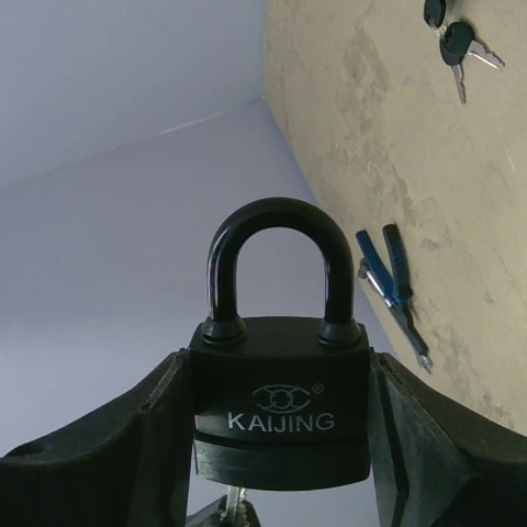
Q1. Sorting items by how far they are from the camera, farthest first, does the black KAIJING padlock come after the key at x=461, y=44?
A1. yes

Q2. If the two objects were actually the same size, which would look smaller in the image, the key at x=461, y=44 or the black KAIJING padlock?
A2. the key

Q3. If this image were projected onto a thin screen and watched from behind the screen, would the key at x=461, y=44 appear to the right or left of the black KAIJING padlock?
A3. left

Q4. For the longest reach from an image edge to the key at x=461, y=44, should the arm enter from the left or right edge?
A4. left

